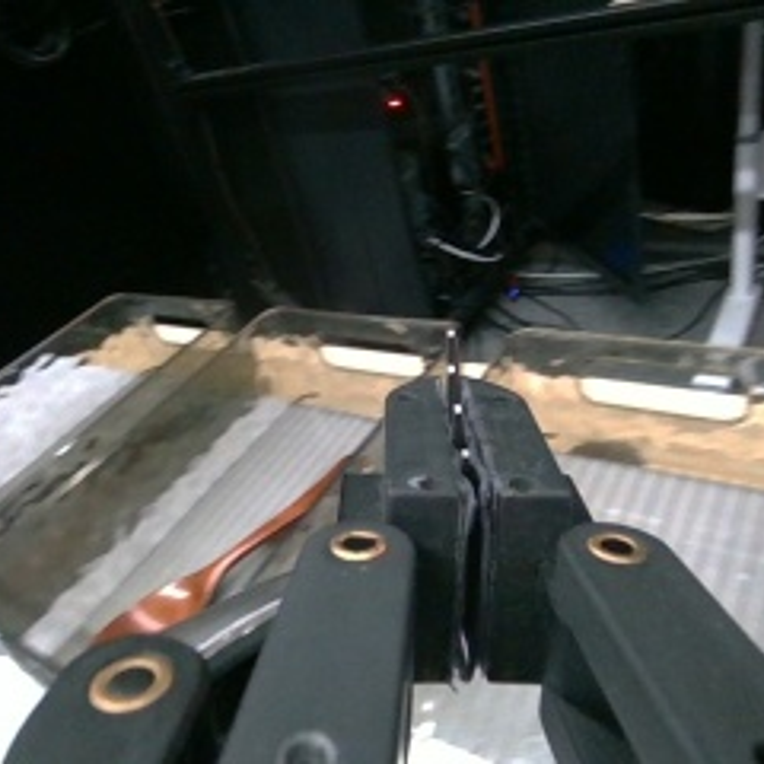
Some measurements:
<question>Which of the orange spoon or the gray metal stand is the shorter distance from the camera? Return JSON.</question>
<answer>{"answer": "orange spoon"}</answer>
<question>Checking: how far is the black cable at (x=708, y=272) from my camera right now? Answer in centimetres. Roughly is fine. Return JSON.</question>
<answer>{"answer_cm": 170}</answer>
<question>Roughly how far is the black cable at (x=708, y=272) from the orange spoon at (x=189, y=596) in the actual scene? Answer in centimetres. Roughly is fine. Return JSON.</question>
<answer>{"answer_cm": 166}</answer>
